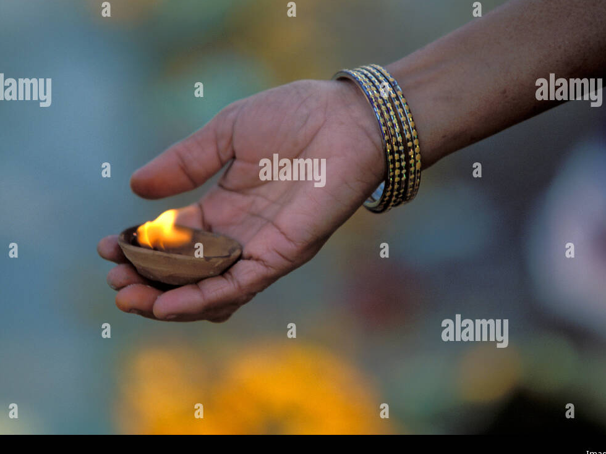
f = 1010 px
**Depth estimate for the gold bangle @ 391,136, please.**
46.0 centimeters

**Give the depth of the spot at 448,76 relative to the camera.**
46.8 centimeters

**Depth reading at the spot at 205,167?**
50.8 centimeters

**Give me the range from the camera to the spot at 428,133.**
46.6 centimeters

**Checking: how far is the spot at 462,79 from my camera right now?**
46.6 centimeters

